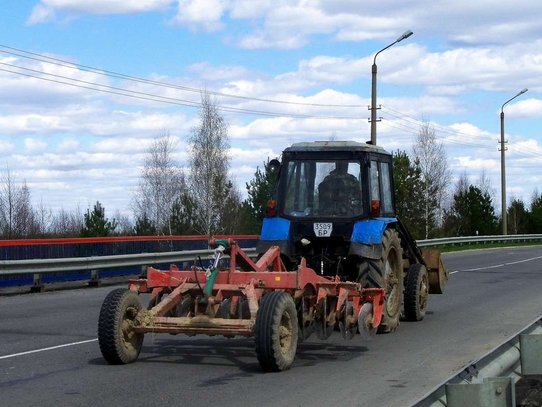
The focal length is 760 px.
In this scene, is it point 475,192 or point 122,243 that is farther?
point 475,192

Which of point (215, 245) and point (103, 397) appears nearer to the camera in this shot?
point (103, 397)

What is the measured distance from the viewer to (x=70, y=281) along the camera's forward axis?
18570 mm

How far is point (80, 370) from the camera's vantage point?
755 centimetres

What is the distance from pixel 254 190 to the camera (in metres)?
46.9

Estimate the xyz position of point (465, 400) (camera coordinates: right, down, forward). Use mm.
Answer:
(801, 809, 3138)

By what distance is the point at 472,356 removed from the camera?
338 inches

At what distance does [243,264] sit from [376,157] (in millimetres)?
3016

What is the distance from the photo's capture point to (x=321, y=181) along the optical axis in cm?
1030

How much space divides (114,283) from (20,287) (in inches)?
95.3

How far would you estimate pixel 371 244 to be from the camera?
9.49m

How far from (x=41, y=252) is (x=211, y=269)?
10.4 metres

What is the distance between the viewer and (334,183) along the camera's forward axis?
10.2 m

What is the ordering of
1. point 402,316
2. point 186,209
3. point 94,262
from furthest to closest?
point 186,209, point 94,262, point 402,316

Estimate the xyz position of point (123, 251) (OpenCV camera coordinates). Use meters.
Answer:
(-3.89, 1.26, 20.07)

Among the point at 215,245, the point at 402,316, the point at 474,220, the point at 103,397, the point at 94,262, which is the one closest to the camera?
the point at 103,397

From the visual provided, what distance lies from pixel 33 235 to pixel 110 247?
29.5m

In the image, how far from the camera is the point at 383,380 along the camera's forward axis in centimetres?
730

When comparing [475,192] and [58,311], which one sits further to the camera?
[475,192]

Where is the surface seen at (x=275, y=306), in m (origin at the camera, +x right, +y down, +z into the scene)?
(0.04, 0.96, 7.09)

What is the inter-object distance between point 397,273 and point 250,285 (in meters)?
3.61

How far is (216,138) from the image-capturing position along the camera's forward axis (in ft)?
159

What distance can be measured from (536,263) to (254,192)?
72.4 ft
